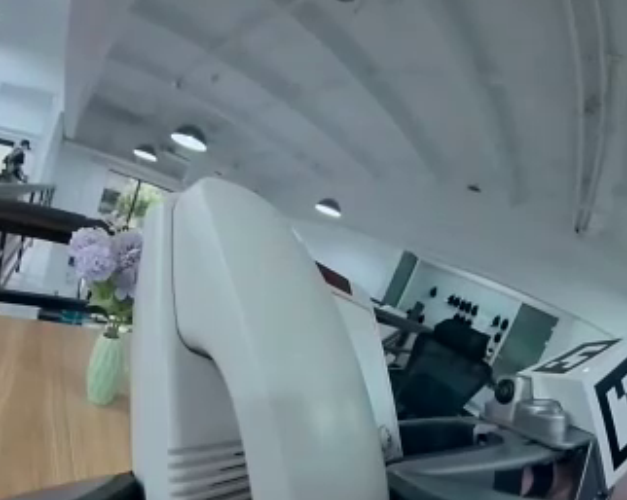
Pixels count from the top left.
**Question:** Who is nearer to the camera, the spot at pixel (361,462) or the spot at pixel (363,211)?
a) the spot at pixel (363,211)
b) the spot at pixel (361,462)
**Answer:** b)

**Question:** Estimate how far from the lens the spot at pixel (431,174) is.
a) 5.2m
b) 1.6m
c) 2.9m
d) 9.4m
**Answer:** a)

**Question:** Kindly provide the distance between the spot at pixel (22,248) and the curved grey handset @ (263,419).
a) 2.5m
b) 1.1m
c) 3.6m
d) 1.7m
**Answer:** c)

